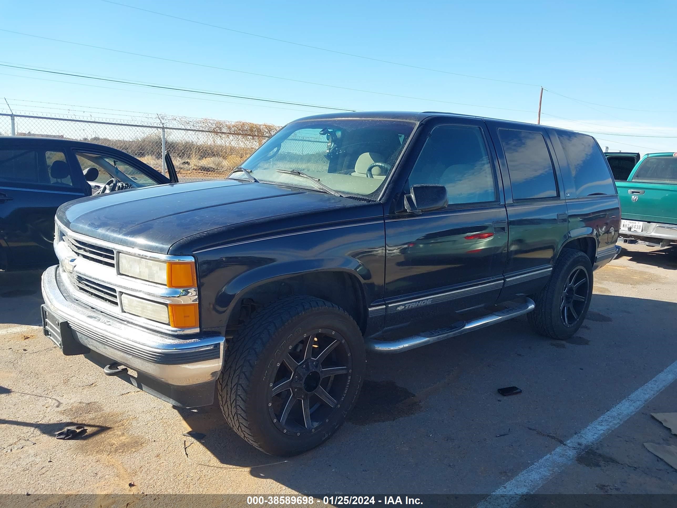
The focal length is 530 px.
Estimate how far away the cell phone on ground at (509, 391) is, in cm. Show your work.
Endpoints: (498, 393), (521, 389)
True size ≈ 17.5 cm
Size in the image = √((521 − 498)² + (393 − 389)²) = 23 px
Distance from the camera = focal length × true size ÷ size in the image = 530 × 17.5 ÷ 23 = 403.3 cm
